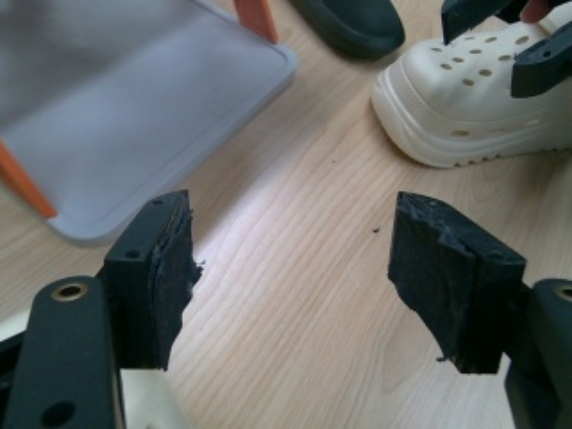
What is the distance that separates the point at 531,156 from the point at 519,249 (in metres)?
0.109

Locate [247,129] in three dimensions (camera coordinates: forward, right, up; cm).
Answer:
(29.5, -3.0, 6.5)

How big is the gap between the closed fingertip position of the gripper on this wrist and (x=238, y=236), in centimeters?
13.7

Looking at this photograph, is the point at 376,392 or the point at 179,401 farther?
the point at 376,392

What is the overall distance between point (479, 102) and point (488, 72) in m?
0.025

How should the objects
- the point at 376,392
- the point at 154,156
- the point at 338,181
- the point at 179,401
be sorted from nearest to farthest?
1. the point at 179,401
2. the point at 376,392
3. the point at 154,156
4. the point at 338,181

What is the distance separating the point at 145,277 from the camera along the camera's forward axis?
0.233 feet

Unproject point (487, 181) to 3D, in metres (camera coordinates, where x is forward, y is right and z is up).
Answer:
(0.331, 0.164, 0.027)

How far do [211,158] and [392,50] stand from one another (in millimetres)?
214

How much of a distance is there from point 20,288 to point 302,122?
22.6 centimetres

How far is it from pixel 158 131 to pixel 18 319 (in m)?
0.143

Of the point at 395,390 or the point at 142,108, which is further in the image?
the point at 142,108

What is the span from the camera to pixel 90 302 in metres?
0.065

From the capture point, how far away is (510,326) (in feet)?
0.250

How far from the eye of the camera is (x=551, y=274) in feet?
0.973

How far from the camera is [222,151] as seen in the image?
0.278 m

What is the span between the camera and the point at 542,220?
32.4 cm

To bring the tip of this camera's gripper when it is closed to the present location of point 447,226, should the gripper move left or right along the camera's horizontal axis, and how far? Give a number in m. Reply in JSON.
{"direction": "right", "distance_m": 0.034}

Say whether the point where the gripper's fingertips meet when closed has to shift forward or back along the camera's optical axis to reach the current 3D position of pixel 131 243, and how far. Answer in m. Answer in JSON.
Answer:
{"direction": "back", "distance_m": 0.036}

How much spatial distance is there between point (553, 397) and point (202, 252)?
0.191 m

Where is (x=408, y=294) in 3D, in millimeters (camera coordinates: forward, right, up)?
(99, 30, -20)

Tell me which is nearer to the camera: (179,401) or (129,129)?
(179,401)

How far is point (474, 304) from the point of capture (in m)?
0.077

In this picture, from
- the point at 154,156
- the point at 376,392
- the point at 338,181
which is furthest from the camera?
the point at 338,181

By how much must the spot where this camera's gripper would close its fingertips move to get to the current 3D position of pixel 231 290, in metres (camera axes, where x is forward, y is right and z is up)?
(0.114, -0.033, -0.042)

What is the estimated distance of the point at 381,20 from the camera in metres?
0.367

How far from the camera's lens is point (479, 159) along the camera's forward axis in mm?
336
